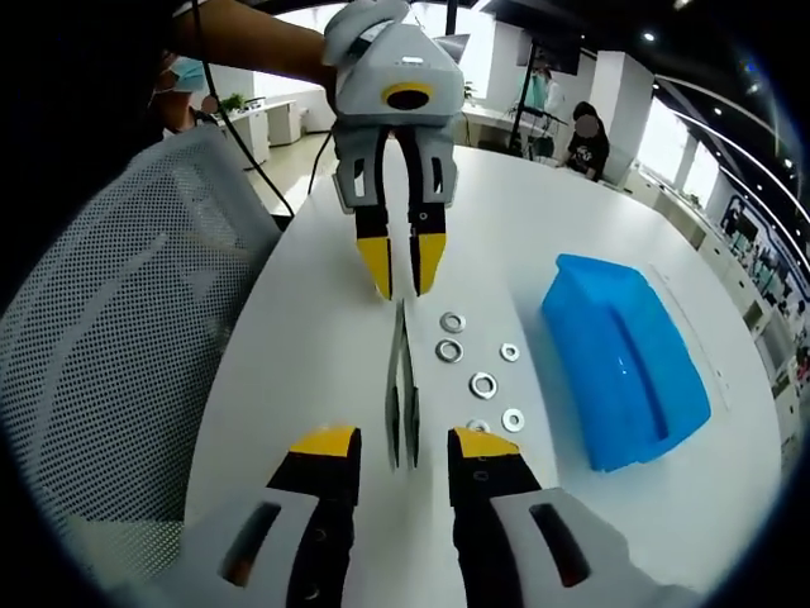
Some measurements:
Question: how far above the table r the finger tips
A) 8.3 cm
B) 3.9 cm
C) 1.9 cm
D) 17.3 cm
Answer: C

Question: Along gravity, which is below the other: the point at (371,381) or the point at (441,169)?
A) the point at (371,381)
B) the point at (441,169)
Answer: A

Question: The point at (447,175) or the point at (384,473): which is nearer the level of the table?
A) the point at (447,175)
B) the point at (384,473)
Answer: B

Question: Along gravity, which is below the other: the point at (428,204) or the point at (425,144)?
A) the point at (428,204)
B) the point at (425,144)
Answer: A

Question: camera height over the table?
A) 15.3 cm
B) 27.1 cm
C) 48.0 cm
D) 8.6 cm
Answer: A

